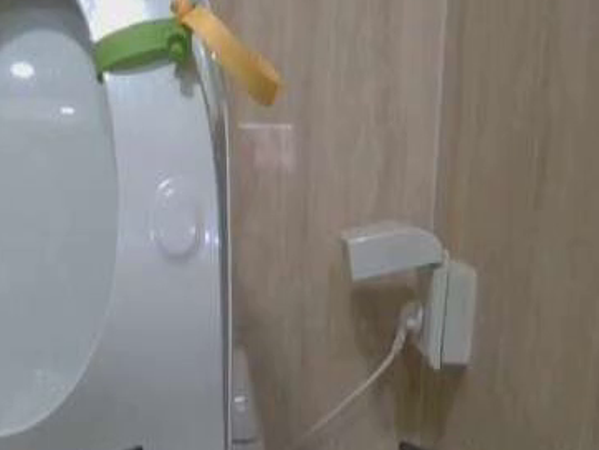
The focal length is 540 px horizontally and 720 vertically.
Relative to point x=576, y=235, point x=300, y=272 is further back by 0.242m.
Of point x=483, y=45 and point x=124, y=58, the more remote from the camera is point x=483, y=45.
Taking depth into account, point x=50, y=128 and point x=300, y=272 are 0.384m apart.
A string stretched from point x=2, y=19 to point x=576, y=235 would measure 0.527m.
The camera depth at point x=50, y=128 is 0.448m.
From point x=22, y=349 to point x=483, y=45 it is 0.591m.
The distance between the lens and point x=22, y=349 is 0.425m.
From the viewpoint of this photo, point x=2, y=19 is 0.456m away.
